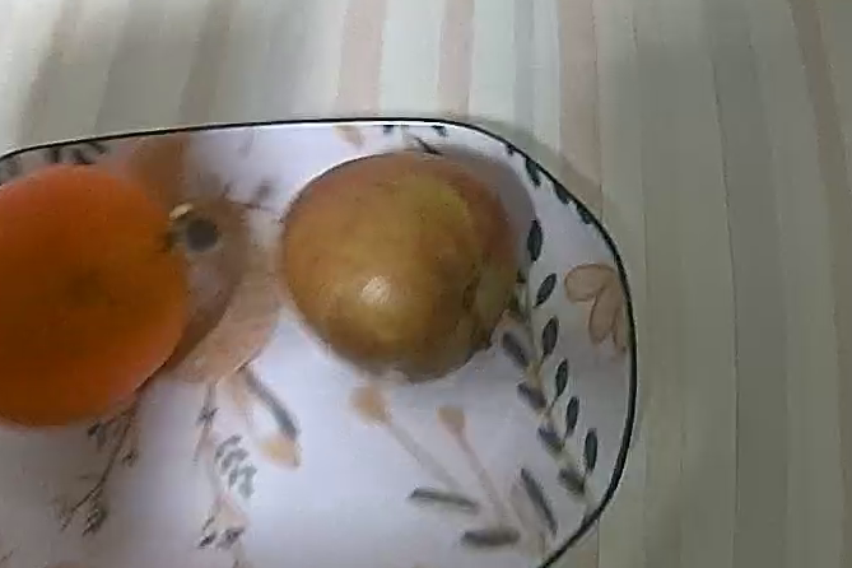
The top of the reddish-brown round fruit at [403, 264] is 6.8 cm above the table.
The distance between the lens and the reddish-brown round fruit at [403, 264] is 19.6 cm.
